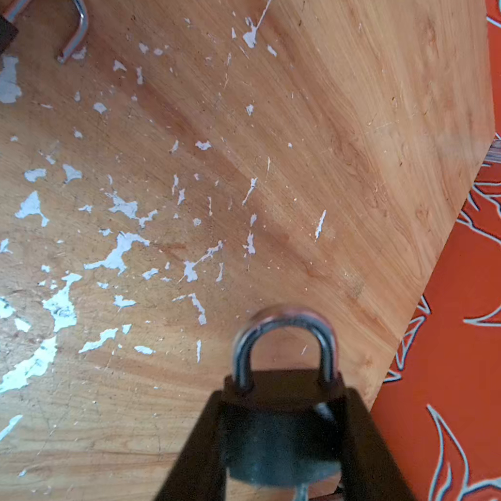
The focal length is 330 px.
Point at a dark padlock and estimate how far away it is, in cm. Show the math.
Pixel: (281, 430)
Opposite edges: (277, 486), (288, 307)
Size in pixels = √((288 - 277)² + (486 - 307)²) = 179 px
Real size ≈ 4.5 cm
Distance from the camera = focal length × real size / size in pixels = 330 × 4.5 / 179 = 8.3 cm
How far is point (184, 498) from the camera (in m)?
0.059
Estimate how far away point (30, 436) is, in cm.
18.9
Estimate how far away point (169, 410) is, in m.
0.256
